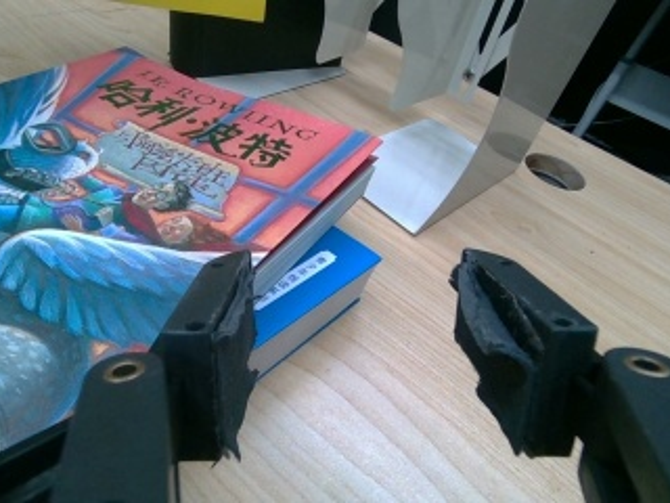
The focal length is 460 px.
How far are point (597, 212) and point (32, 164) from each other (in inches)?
13.78

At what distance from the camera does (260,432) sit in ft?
0.56

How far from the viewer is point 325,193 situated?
0.18 metres

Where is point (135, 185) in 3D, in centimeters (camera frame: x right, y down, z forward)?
(-7.8, -2.6, 17.5)

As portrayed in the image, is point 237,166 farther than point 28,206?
Yes

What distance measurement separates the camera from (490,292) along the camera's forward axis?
0.300 feet

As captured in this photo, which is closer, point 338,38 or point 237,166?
point 237,166

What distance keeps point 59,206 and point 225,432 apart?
5.10 inches

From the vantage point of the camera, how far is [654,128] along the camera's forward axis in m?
1.83

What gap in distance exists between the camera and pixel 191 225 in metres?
0.16

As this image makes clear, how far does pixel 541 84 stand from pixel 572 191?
0.382ft

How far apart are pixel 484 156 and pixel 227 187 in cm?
16.2

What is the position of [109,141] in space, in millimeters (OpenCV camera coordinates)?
(-98, -48, 195)

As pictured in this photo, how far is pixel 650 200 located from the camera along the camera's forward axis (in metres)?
0.37

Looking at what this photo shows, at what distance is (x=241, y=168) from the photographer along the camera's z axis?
0.19 m

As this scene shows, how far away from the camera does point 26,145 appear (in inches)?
7.17

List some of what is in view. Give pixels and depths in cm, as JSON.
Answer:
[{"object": "blue book", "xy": [317, 288], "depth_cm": 18.1}]

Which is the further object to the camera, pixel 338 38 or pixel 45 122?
pixel 338 38
